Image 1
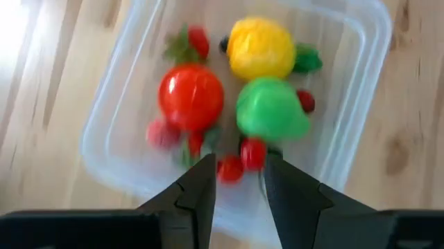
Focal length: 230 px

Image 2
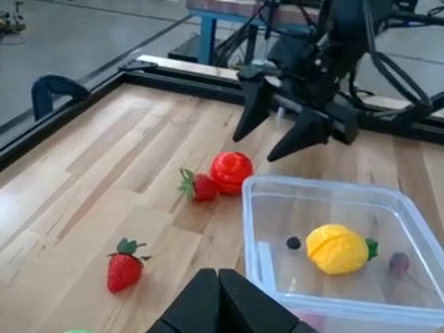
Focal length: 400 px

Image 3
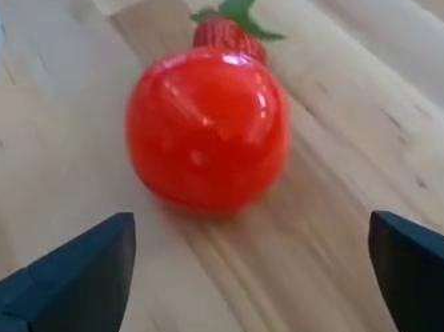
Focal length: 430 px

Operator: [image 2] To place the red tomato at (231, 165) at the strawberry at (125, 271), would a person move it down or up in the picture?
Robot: Down.
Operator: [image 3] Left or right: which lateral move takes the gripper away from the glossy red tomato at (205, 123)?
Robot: Right.
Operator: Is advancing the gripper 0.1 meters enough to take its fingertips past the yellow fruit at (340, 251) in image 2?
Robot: Nope.
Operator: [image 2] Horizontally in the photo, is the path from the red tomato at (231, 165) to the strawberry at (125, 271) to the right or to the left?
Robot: Left.
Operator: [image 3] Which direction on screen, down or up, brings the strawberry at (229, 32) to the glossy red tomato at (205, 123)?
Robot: Down.
